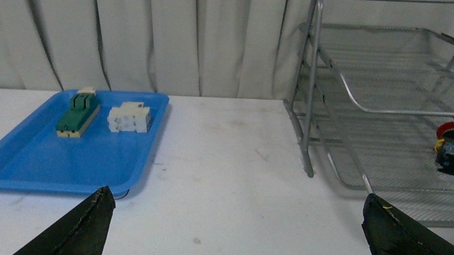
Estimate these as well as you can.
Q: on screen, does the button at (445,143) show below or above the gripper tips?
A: above
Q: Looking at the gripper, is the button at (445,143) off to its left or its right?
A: right
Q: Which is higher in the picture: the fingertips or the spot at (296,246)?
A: the fingertips
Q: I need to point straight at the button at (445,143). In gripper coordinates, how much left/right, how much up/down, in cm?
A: 28 centimeters to the right; 14 centimeters down
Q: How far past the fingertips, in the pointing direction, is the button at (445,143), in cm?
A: roughly 23 centimeters
